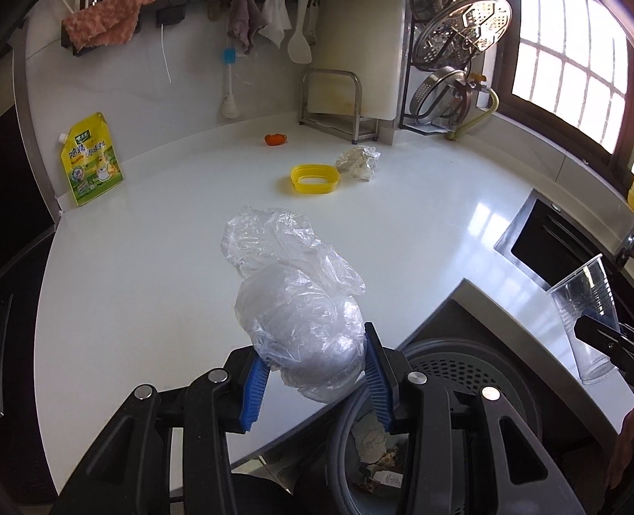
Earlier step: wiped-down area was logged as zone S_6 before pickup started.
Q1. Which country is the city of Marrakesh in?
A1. Marrakesh is in Morocco.

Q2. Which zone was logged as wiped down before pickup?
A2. zone S_6

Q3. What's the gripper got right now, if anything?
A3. It's holding a crumpled clear plastic bag.

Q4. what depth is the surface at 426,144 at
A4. Somewhere near 23.4 inches.

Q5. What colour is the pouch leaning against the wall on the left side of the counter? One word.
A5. Yellow

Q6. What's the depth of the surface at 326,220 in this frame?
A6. 12.4 inches from the camera.

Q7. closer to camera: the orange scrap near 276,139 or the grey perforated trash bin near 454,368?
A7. The grey perforated trash bin, by the look of it.

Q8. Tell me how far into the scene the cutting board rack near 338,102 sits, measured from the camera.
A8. About 20.3 inches.

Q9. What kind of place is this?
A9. a kitchen with a white countertop

